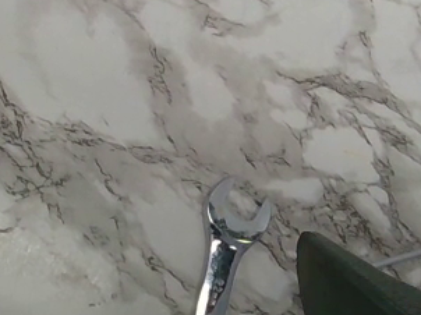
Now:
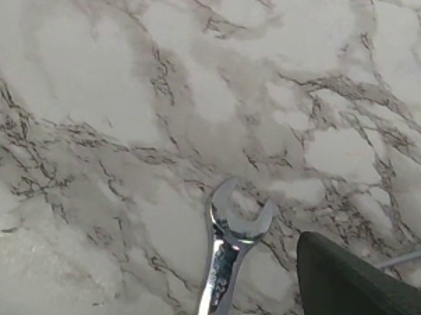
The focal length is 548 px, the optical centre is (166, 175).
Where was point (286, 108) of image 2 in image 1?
[284, 106]
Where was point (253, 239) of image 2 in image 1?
[250, 238]
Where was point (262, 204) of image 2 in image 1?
[260, 203]
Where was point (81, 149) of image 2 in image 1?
[77, 148]
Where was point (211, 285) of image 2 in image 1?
[208, 285]
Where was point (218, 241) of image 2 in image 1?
[215, 241]
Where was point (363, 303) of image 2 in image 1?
on the gripper
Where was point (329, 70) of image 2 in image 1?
[328, 68]
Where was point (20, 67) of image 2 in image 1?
[15, 65]
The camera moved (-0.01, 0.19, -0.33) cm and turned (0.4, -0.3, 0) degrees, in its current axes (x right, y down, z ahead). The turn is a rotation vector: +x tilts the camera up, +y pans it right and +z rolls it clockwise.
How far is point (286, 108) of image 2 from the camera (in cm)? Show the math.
In image 1: (284, 106)
Lens distortion: small
Without the rotation = (284, 106) rotated by (-0.4, 0.3, 0) degrees = (287, 110)
Disparity in y = 110 − 108 = 2 px, too small to triangulate
Depth by eye ≈ 38.1 cm
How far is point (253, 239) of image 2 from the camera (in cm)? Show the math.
In image 1: (250, 238)
Lens distortion: small
Without the rotation = (250, 238) rotated by (-0.4, 0.3, 0) degrees = (253, 242)
Disparity in y = 242 − 239 = 3 px, too small to triangulate
Depth by eye ≈ 35.0 cm
